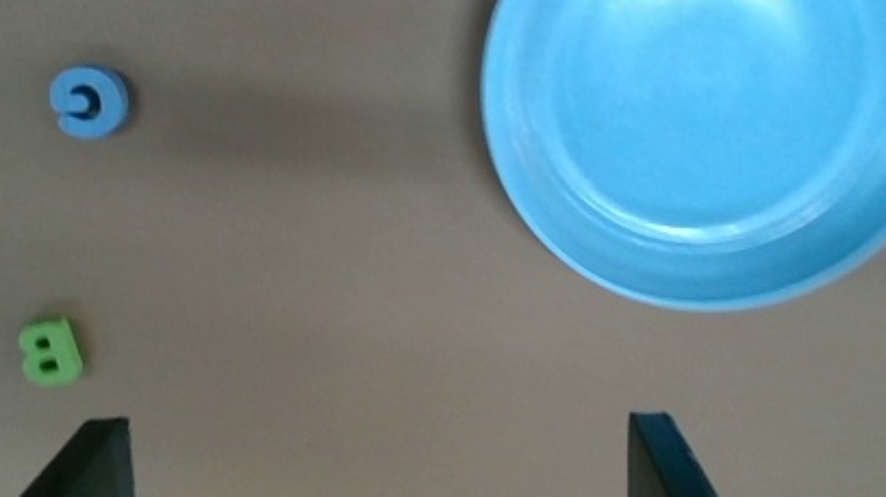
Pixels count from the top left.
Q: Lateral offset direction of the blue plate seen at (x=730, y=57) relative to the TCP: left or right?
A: Right
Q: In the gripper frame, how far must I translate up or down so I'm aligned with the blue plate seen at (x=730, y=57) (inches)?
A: Up by 2.6 in
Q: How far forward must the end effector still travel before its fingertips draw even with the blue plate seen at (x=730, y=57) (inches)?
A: 7.9 in
